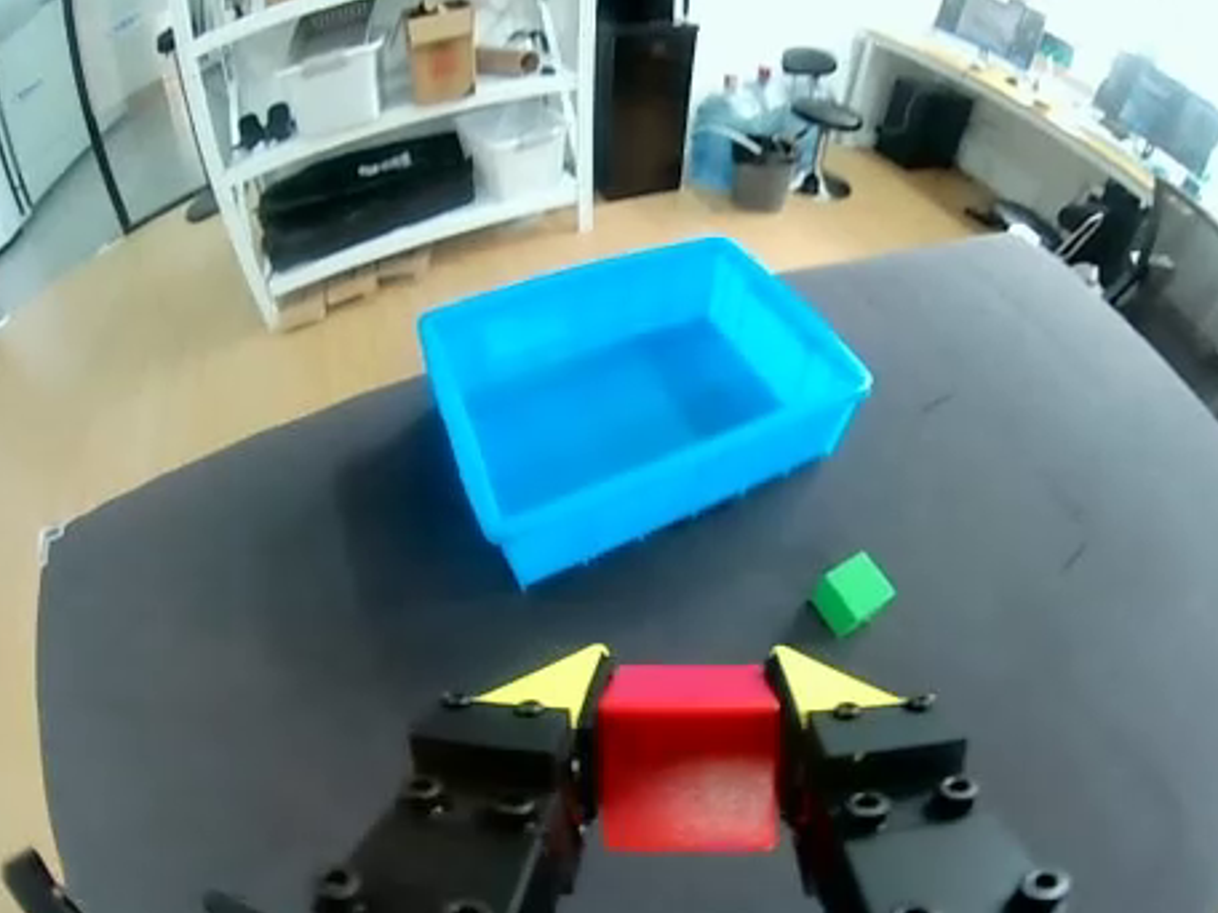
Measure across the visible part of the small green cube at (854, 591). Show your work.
True size ≈ 4.0 cm
Edges: (820, 616), (881, 572)
Apparent size = √((881 − 820)² + (616 − 572)²) = 75 px
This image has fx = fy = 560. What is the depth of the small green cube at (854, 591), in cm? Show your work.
Distance from the camera = focal length × true size ÷ apparent size = 560 × 4.0 ÷ 75 = 29.9 cm
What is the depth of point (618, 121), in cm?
171.5
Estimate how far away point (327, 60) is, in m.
0.93
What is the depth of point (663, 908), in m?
0.19
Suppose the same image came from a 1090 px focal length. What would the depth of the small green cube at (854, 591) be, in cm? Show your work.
Distance from the camera = focal length × true size ÷ apparent size = 1090 × 4.0 ÷ 75 = 58.1 cm
